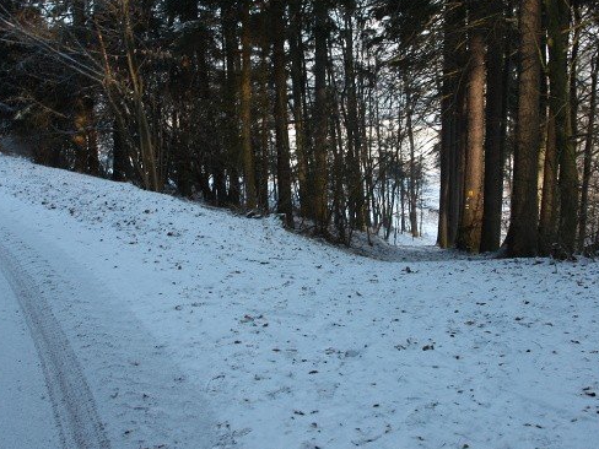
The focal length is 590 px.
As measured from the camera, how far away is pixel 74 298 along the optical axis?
6807 mm

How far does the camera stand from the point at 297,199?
820 inches

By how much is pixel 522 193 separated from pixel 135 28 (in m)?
11.8

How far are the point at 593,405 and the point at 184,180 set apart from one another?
58.5 feet

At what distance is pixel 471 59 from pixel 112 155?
49.7 ft

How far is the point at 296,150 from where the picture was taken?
700 inches

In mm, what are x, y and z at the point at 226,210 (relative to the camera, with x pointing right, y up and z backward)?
(-1949, 401, -15710)

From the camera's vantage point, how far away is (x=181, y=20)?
15.6 meters

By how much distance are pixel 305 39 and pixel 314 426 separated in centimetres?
1420

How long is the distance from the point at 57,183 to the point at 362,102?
10022 millimetres

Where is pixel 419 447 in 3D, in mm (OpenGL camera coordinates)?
(778, -1447, -4007)

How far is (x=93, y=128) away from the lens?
20366mm

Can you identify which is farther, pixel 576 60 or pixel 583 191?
pixel 583 191

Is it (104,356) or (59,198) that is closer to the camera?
(104,356)

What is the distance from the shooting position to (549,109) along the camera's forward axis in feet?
38.3

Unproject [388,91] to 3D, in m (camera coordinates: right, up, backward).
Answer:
(3.02, 4.57, -20.15)

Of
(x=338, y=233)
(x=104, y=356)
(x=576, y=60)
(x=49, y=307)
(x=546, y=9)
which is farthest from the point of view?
(x=338, y=233)

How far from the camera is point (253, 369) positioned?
5.29m

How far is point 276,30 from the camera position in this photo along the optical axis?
14.8 metres

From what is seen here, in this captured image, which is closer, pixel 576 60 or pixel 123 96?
pixel 576 60

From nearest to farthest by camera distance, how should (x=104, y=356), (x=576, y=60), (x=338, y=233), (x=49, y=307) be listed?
(x=104, y=356) < (x=49, y=307) < (x=576, y=60) < (x=338, y=233)

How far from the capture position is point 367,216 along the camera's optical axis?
19873mm

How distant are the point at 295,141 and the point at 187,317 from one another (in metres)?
11.7
